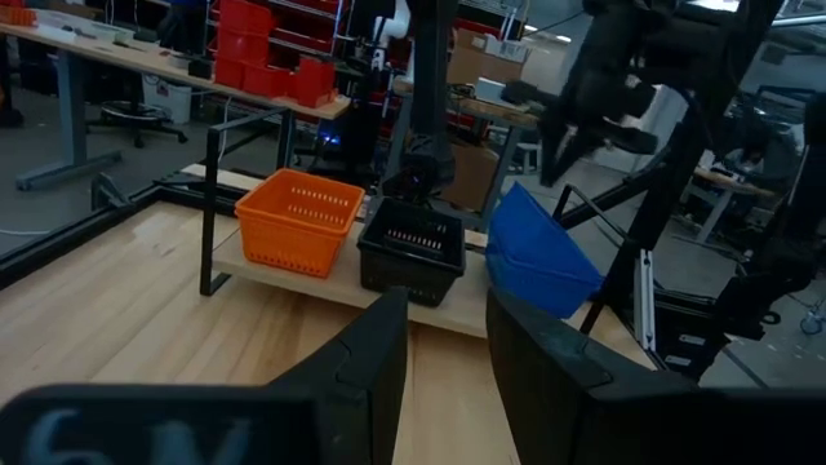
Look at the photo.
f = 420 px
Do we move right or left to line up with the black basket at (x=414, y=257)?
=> left
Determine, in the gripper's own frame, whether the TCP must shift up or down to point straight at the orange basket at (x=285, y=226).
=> down
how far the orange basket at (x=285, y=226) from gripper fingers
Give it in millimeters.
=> approx. 337 millimeters
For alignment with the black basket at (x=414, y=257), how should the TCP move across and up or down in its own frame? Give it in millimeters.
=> left: 12 millimeters, down: 110 millimeters
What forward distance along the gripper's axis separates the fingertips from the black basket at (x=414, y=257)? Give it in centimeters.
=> approx. 29.6 centimeters
